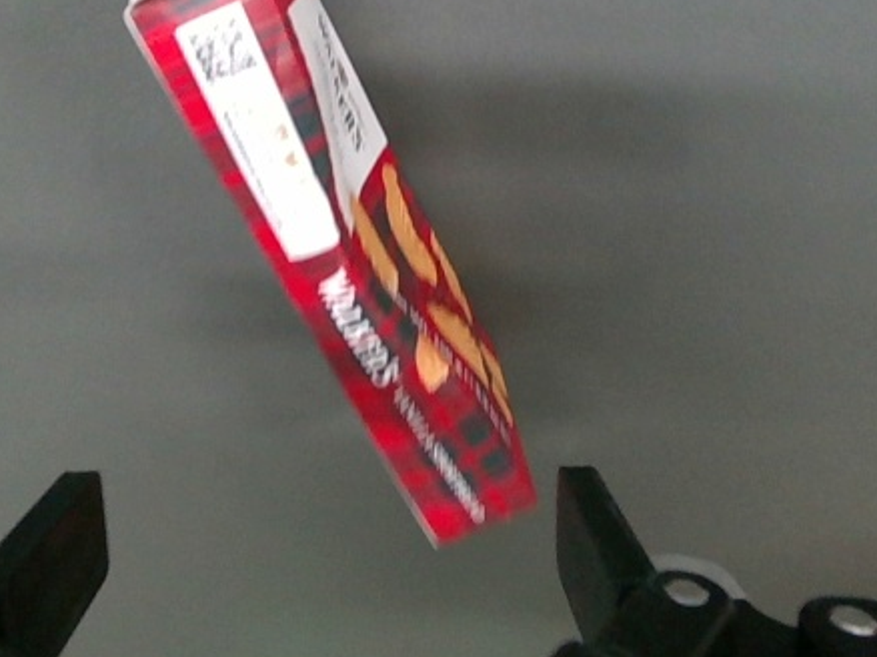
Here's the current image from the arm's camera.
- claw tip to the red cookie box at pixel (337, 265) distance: 8.1 centimeters.
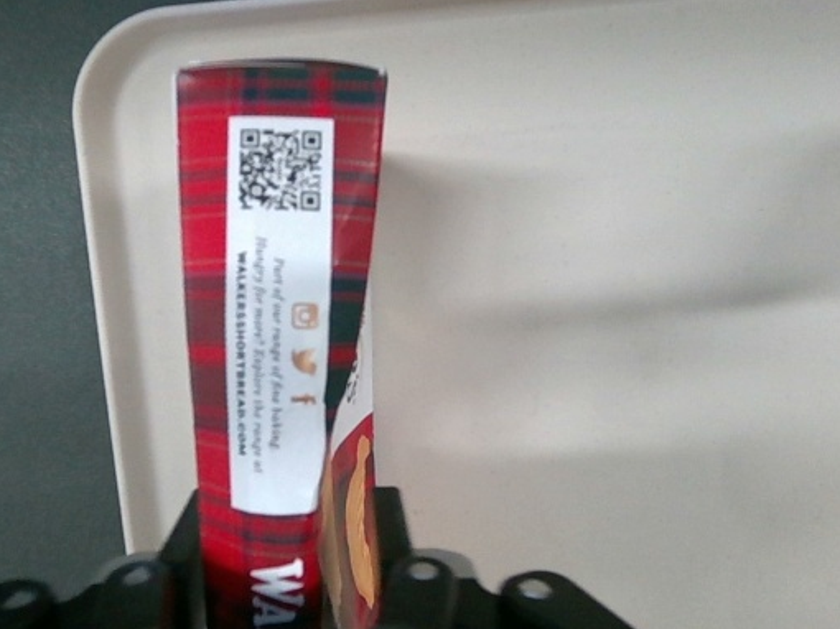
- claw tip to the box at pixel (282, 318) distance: 7.2 centimeters.
